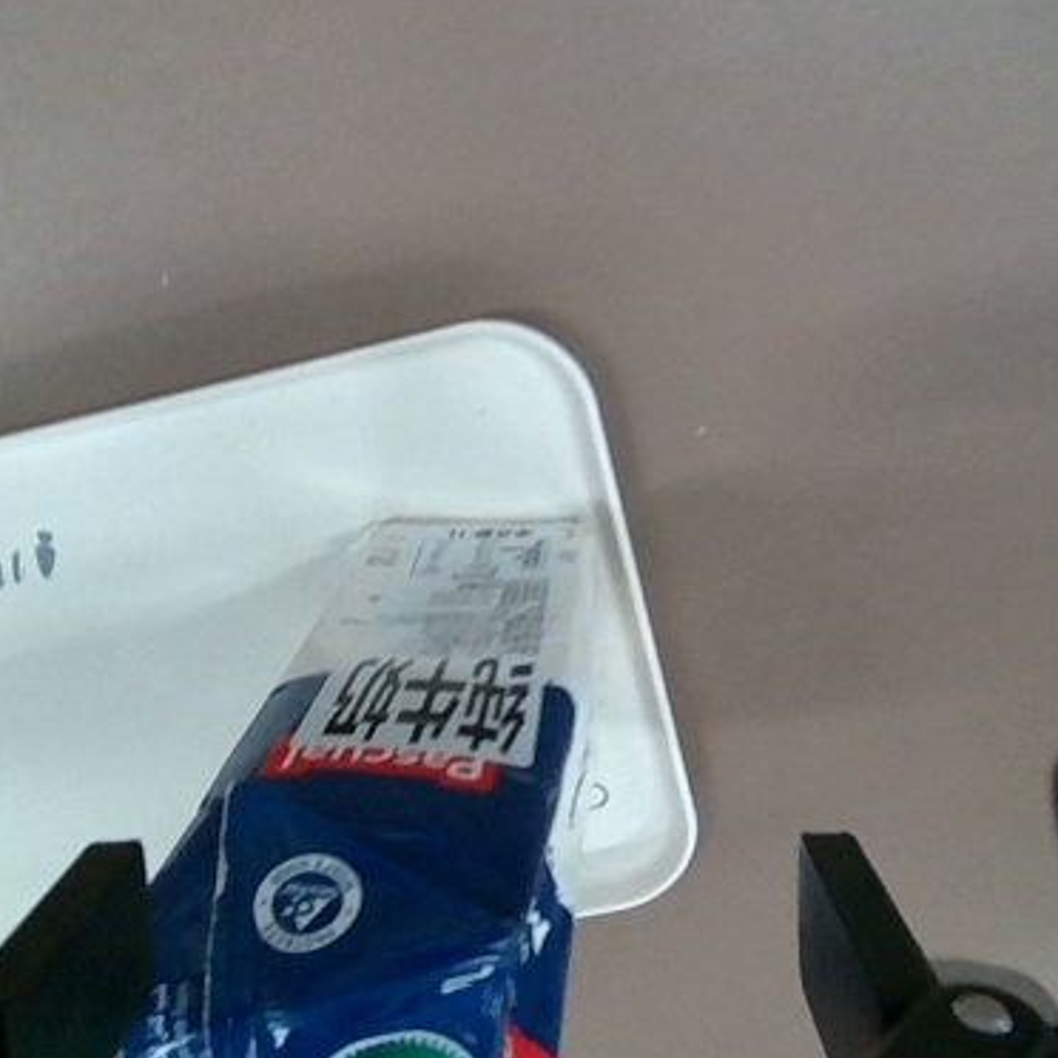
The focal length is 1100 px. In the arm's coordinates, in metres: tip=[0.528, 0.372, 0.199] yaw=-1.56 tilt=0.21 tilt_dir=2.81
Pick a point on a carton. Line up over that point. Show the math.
Carton: at (388, 908)
Spot straight below the gripper: (475, 854)
Offset right in the image ~ -0.009 m
Offset up in the image ~ 0.003 m
Image right, in the arm's axes = (cos(yaw), sin(yaw)) = (cos(-1.56), sin(-1.56)) = (0.011, -1.000)
Image up, in the arm's axes = (-sin(yaw), cos(yaw)) = (1.000, 0.011)
Move = offset right * image right + offset up * image up = -0.009 * (0.011, -1.000) + 0.003 * (1.000, 0.011) = (0.003, 0.009) m
Goal = tip + move = (0.528, 0.372) + (0.003, 0.009) = (0.531, 0.381) m
Distance to move = sqrt(0.003**2 + 0.009**2) = 0.009 m
Lined up to begin with (within 0.02 m)? 0.009 < 0.02, so yes
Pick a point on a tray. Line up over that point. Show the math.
Tray: at (58, 536)
Spot straight below the gripper: (475, 854)
Offset right in the image ~ -0.161 m
Offset up in the image ~ -0.028 m (as if seen from straight overhead; perspective puts the point's pixel above the landing spot)
Image right, in the arm's axes = (cos(yaw), sin(yaw)) = (cos(-1.56), sin(-1.56)) = (0.011, -1.000)
Image up, in the arm's axes = (-sin(yaw), cos(yaw)) = (1.000, 0.011)
Move = offset right * image right + offset up * image up = -0.161 * (0.011, -1.000) + (-0.028) * (1.000, 0.011) = (-0.030, 0.161) m
Goal = tip + move = (0.528, 0.372) + (-0.030, 0.161) = (0.498, 0.533) m
Distance to move = sqrt((-0.030)**2 + 0.161**2) = 0.164 m
Lined up to begin with (within 0.02 m)? 0.164 >= 0.02, so no
